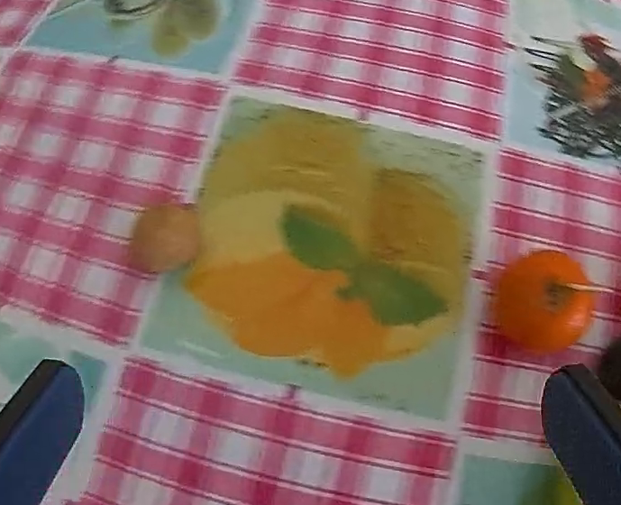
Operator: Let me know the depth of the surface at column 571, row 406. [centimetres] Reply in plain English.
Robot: Measured from the camera, the surface at column 571, row 406 is 9.6 cm away.
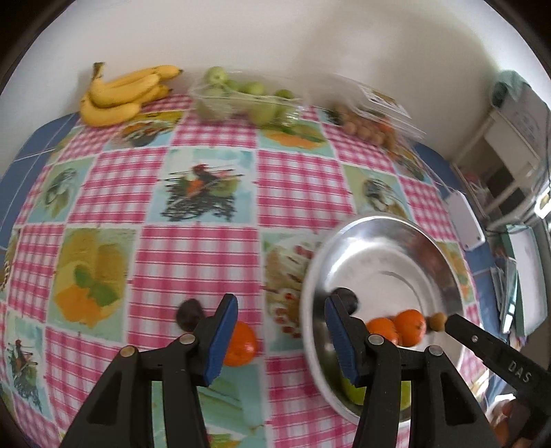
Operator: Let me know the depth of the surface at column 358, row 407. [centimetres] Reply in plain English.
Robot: Measured from the camera, the surface at column 358, row 407 is 13.3 cm away.
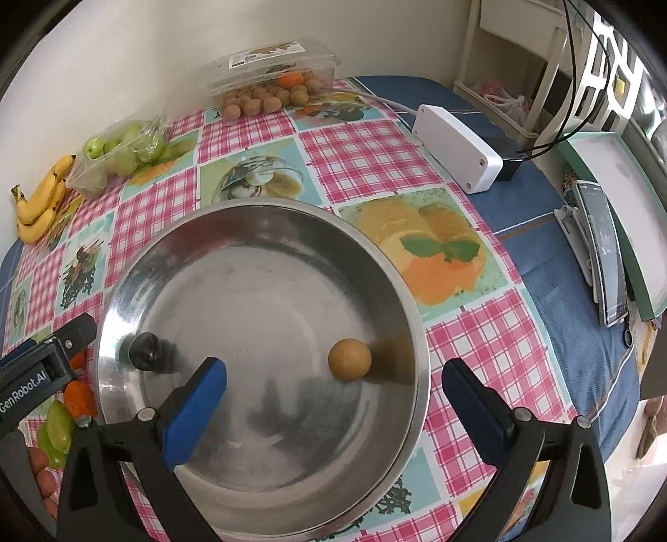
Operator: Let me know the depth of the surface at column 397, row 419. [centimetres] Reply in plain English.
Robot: Measured from the camera, the surface at column 397, row 419 is 12.4 cm away.
